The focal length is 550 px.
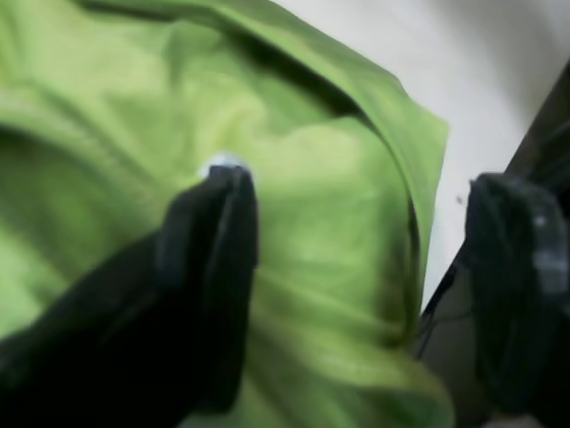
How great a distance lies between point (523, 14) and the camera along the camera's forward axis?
1.177 feet

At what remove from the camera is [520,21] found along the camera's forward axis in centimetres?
35.5

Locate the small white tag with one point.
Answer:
(223, 161)

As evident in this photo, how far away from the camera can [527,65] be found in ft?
1.108

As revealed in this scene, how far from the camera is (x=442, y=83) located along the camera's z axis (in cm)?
30.4

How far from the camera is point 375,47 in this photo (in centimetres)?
29.9

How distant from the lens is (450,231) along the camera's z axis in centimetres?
26.4

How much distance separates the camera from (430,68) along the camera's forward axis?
0.306 metres
